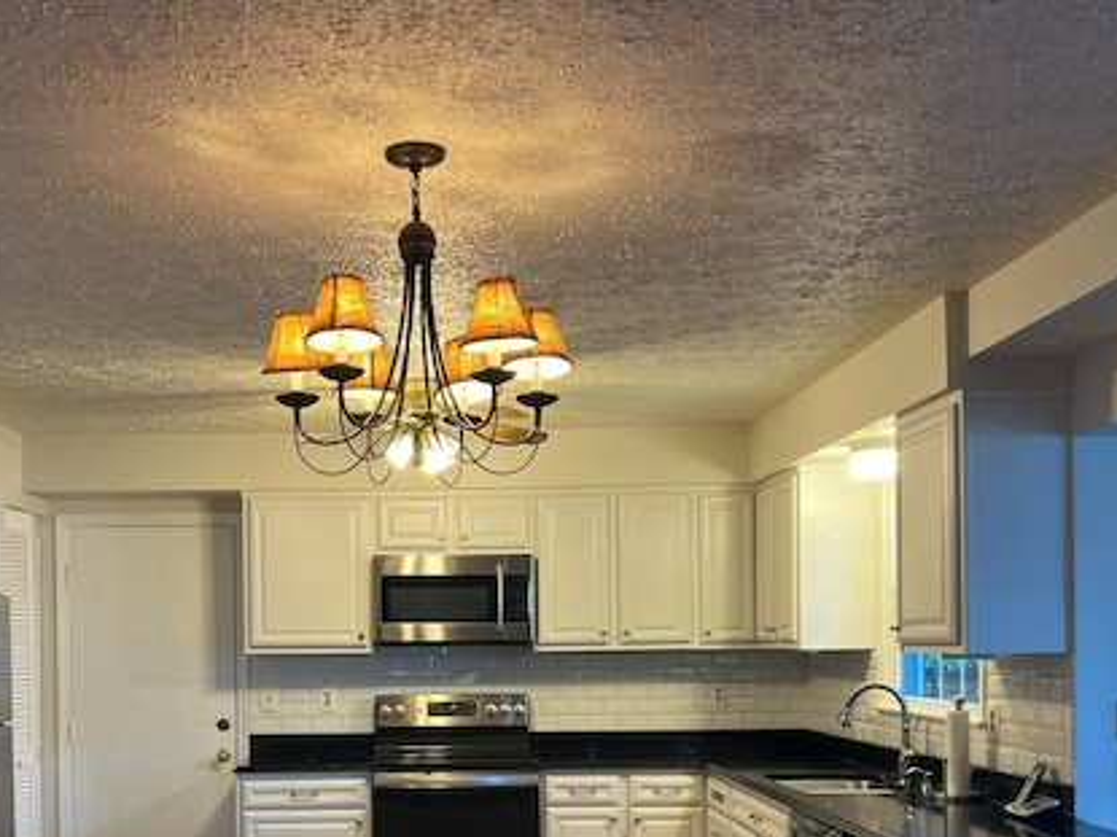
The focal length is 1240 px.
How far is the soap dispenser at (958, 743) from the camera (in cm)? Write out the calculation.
Endpoints: (958, 698), (957, 800)
Real size ≈ 32.3 cm
Size in the image = √((958 - 957)² + (800 - 698)²) = 102 px
Distance from the camera = focal length × real size / size in the image = 1240 × 32.3 / 102 = 392.7 cm
